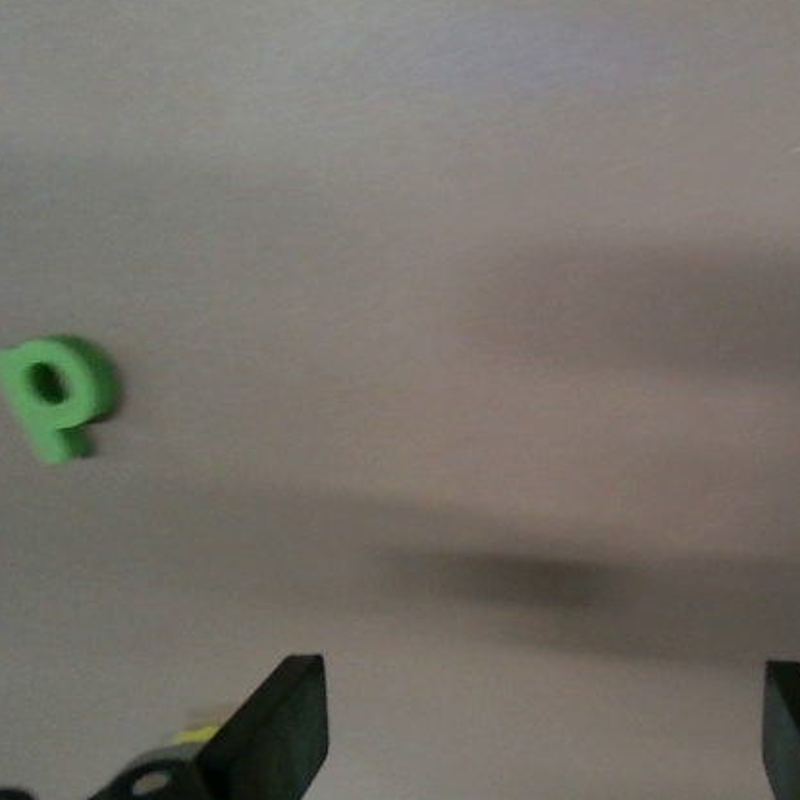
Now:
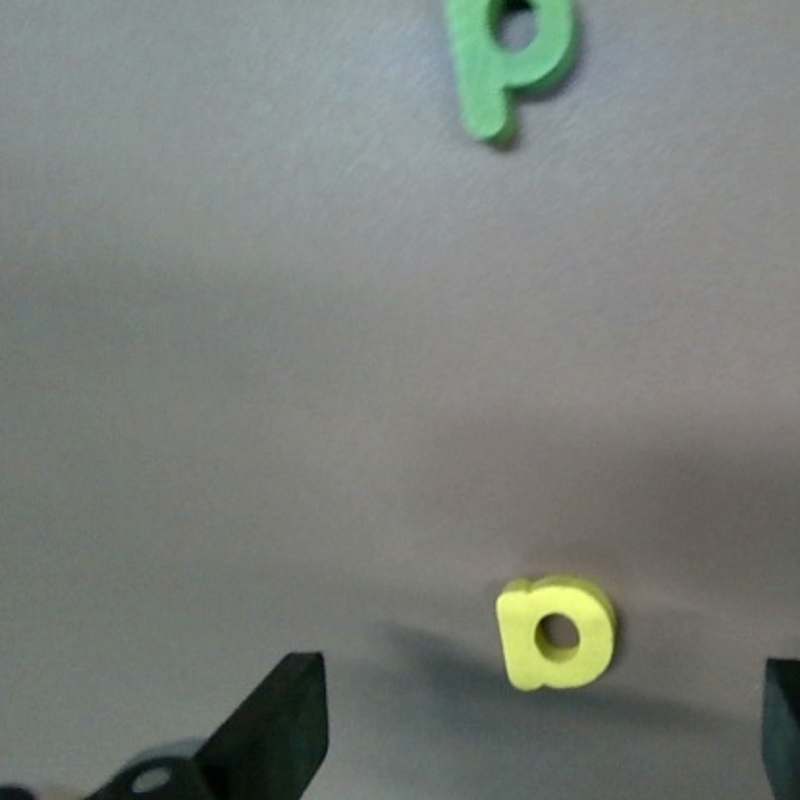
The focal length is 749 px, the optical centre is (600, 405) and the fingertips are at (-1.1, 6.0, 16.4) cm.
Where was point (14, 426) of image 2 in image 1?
out of view
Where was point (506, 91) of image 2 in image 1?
[58, 431]
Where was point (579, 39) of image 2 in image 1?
[116, 378]
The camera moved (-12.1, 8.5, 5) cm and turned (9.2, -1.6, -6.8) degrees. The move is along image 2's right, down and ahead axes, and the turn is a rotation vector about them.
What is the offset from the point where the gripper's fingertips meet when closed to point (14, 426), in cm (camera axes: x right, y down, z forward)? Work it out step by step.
Match in image 1: out of view, so can't triangulate
Depth ≈ 17.8 cm
Right of the camera ≈ -14.1 cm
Down from the camera ≈ 0.5 cm
Offset = (right, down, depth) - fingertips = (-14.1, 0.5, 17.8) - (-1.1, 6.0, 16.4) = (-13.0, -5.5, 1.4) cm
Between the fingers? no
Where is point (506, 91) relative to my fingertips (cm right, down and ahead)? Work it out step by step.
Match in image 1: (58, 431)
Lens distortion: small
Corrected for the turn = (58, 431) rotated by (-9.2, 1.6, 6.8) degrees = (77, 488)
Parallax in x = 77 - 506 = -429 px
Pixels from centre = 77 - 600 = -523 px
Depth = (focal length * move right - pixels from centre * move ahead) / parallax = (749 * (-12.1) - (-523) * 5) / (-429) = (-9062.9 - (-2615)) / (-429) = -6447.9 / (-429) = 15.0 cm
Right of the camera = (x - centre x) * depth / focal length = (506 - 600) * 15.0 / 749 = -1.9 cm
Down from the camera = (y - centre y) * depth / focal length = (91 - 405) * 15.0 / 749 = -6.3 cm
Offset = (right, down, depth) - fingertips = (-1.9, -6.3, 15.0) - (-1.1, 6.0, 16.4) = (-0.8, -12.3, -1.4) cm
Between the fingers? no
